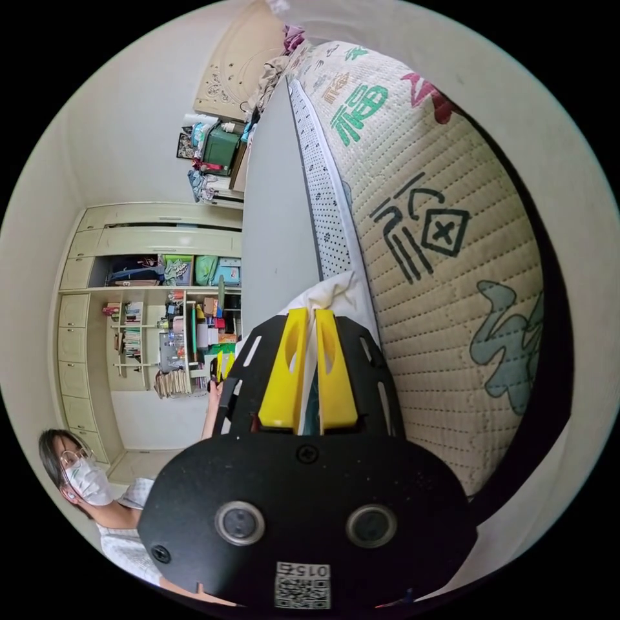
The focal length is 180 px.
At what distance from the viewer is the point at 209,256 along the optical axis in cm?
231.0

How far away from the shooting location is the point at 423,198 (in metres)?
0.11

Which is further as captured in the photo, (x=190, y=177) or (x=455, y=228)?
(x=190, y=177)

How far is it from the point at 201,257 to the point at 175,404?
2.22 meters

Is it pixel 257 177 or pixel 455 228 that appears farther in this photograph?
pixel 257 177

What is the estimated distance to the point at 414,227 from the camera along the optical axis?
0.12 m

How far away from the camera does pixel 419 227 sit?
0.12 metres

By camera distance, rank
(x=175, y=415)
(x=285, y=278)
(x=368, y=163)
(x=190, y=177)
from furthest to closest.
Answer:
1. (x=175, y=415)
2. (x=190, y=177)
3. (x=285, y=278)
4. (x=368, y=163)

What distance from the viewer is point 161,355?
6.645ft

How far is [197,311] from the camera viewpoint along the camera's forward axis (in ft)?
7.76

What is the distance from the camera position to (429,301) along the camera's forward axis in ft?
0.39

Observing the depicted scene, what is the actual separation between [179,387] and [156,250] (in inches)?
72.71

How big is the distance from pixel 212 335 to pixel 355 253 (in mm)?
2726

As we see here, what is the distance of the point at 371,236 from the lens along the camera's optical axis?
0.16m

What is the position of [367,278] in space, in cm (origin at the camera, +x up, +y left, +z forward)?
(3.6, -5.6, 16.8)

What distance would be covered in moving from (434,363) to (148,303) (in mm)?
3265

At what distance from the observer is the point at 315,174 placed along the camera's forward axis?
0.22 meters

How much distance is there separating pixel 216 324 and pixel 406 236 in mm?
2789

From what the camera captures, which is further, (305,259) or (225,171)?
(225,171)

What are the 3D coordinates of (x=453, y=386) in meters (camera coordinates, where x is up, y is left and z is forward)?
(-0.050, -0.102, 0.098)

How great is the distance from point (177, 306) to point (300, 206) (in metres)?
2.61

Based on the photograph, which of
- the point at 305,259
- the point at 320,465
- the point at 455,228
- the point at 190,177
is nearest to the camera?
the point at 320,465

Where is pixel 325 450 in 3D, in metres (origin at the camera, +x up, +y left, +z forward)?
(-0.040, -0.005, 0.045)
